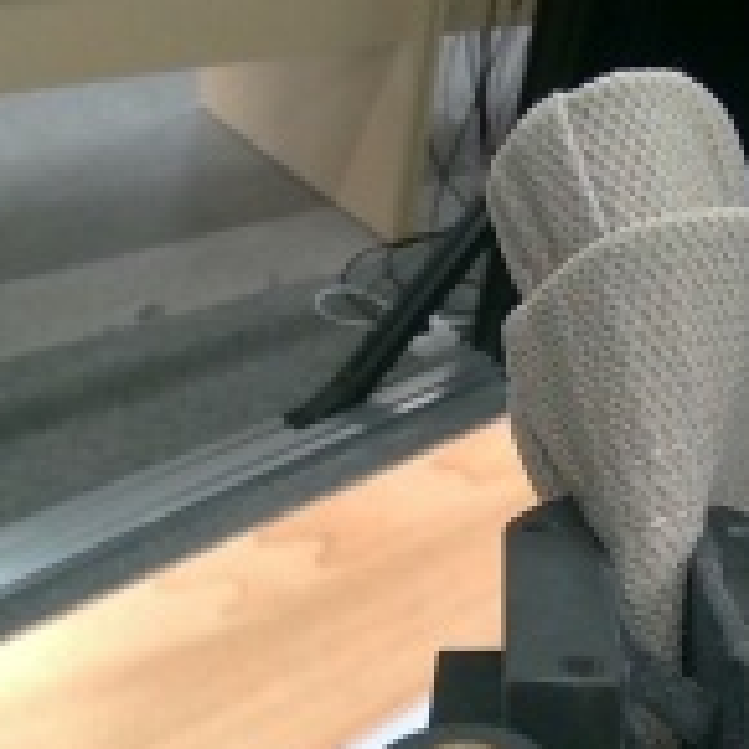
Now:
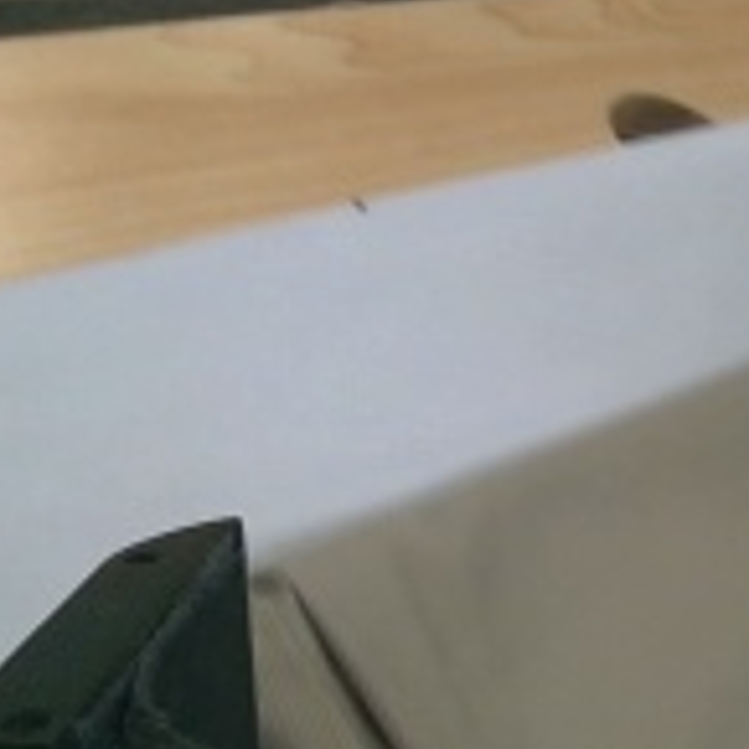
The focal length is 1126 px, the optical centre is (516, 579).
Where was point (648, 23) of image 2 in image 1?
hidden
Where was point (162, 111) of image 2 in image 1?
[166, 667]
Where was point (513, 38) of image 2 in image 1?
[464, 489]
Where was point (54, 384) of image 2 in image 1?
out of view
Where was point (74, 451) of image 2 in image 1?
out of view
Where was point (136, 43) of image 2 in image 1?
[137, 601]
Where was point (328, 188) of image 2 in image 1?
[316, 708]
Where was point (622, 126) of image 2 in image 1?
hidden
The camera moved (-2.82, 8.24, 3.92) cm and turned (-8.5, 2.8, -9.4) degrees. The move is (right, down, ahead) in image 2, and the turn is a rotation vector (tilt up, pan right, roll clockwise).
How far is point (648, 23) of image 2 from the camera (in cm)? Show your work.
Match in image 1: hidden, so can't triangulate
Depth by eye ≈ 41.9 cm
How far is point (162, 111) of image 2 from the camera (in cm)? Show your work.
Match in image 1: (166, 667)
Lens distortion: small
With the camera's turn undone = (166, 667) rotated by (8.5, -2.8, 9.4) degrees = (107, 436)
Parallax in y = 436 - 111 = 325 px
Pixels from centre = 436 - 579 = -143 px
Depth = (focal length × move down - pixels from centre × move ahead) / parallax = (1126 × 8.24 - (-143) × 3.92) / 325 = (9278.24 - (-560.56)) / 325 = 9838.8 / 325 = 30.3 cm
